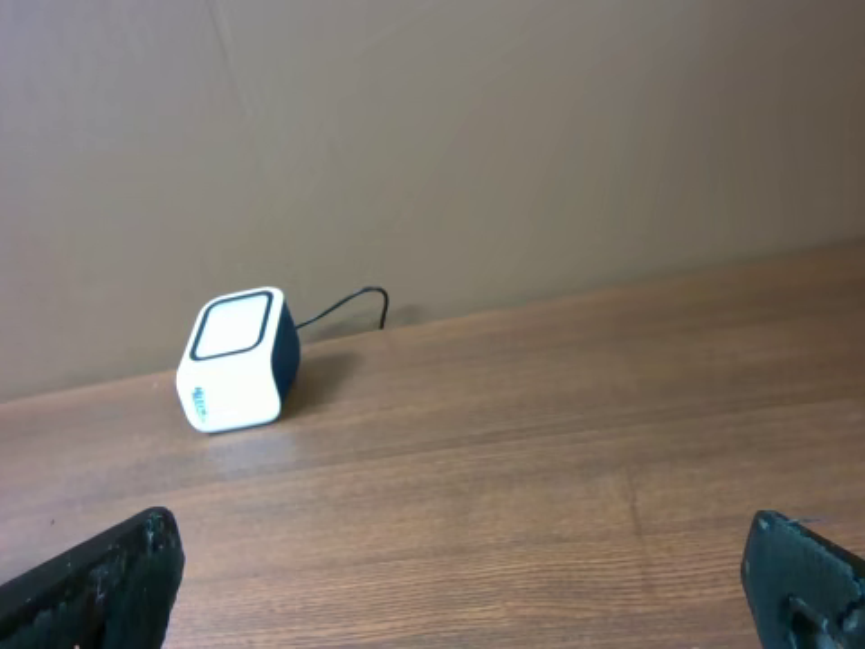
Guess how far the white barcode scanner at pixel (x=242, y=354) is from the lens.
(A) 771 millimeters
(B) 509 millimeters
B
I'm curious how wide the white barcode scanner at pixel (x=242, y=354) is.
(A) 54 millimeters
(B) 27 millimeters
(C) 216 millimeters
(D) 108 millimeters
D
